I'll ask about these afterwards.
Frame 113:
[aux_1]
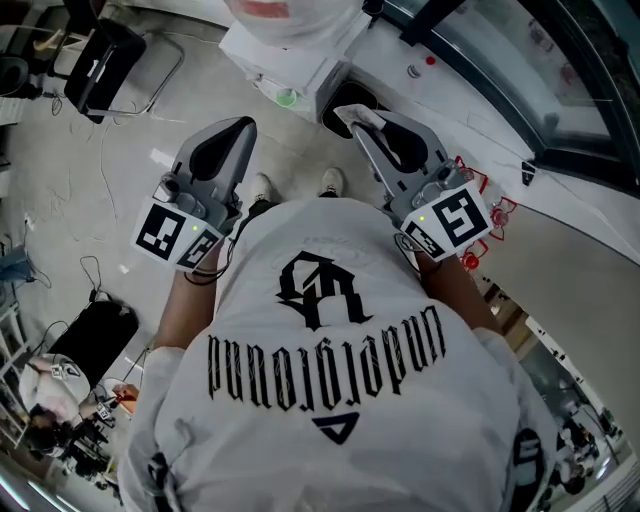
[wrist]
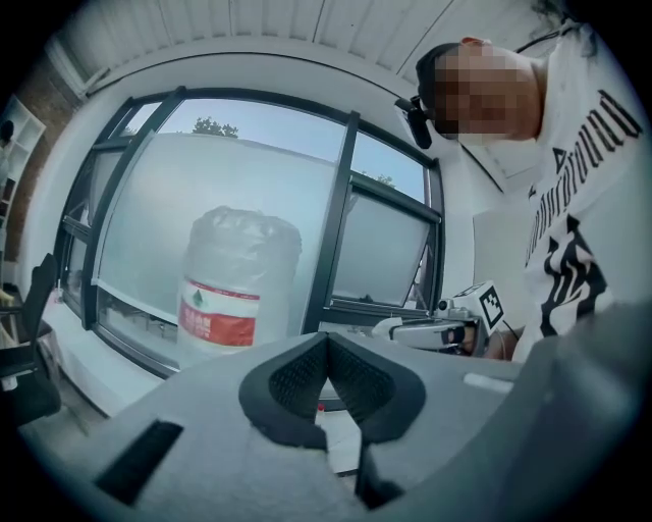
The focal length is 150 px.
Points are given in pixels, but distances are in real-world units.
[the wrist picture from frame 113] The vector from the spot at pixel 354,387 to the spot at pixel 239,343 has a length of 249mm.
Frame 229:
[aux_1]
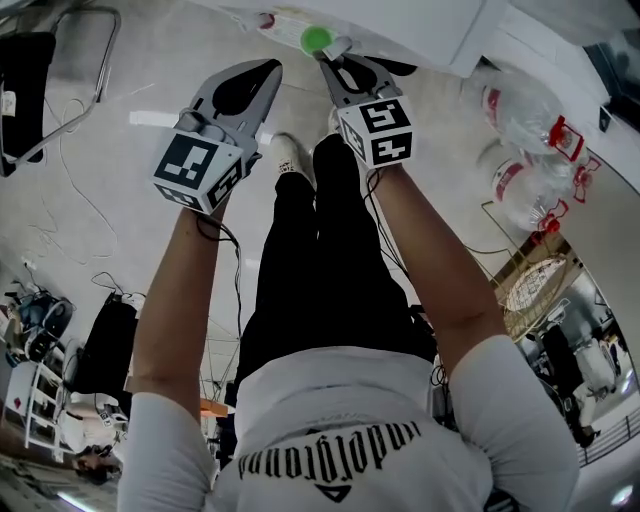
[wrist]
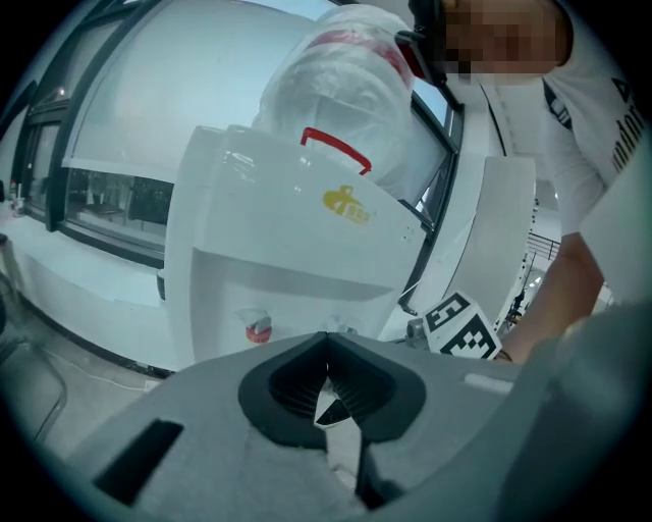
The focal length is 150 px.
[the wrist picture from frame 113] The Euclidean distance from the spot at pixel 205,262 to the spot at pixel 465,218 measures 1451mm.
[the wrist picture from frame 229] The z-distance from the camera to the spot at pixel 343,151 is 177mm.
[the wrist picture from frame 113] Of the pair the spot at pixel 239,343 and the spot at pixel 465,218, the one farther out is the spot at pixel 465,218.
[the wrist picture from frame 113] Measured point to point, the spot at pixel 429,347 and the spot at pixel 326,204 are 870mm apart.
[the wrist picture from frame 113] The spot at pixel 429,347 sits 163mm from the camera.
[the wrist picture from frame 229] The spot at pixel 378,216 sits 155mm from the camera.
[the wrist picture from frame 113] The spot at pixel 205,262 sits 234mm from the camera.
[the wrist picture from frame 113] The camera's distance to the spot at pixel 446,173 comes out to 1093mm.
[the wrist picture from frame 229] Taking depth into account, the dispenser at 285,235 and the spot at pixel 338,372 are 108mm apart.
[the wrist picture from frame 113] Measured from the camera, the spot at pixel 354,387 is 72mm away.
